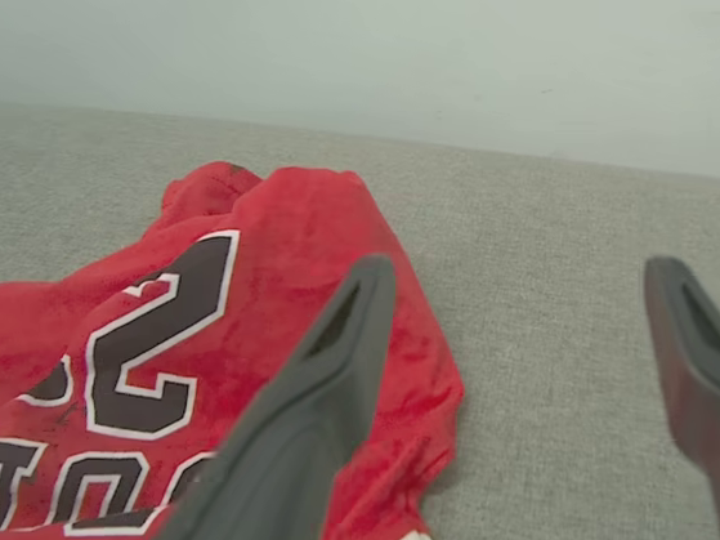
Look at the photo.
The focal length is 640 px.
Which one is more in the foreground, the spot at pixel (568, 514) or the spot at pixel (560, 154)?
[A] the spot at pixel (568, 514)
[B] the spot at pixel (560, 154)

[A]

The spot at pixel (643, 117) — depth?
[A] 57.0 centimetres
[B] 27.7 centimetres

[A]

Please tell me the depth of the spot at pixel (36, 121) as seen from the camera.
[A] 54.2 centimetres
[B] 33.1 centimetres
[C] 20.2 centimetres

[A]

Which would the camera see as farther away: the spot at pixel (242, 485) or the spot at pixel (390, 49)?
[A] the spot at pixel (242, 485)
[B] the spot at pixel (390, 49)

[B]

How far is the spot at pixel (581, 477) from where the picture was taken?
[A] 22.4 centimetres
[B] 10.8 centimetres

[A]

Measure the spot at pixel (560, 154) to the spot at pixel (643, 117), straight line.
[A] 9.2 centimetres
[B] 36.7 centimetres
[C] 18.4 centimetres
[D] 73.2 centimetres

[A]

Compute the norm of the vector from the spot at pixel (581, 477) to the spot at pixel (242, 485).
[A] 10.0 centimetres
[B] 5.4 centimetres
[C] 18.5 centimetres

[C]

